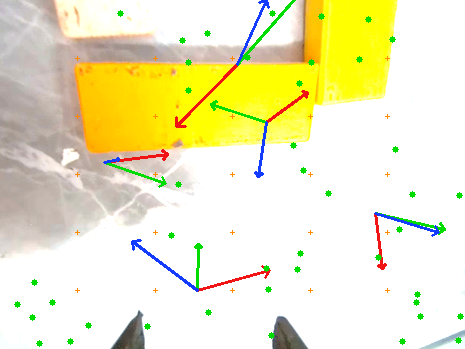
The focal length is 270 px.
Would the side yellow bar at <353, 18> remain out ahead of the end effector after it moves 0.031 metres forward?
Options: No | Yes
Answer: Yes
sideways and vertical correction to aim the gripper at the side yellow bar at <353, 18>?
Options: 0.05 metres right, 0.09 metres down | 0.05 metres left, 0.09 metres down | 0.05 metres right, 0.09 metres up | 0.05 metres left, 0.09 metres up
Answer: 0.05 metres right, 0.09 metres up
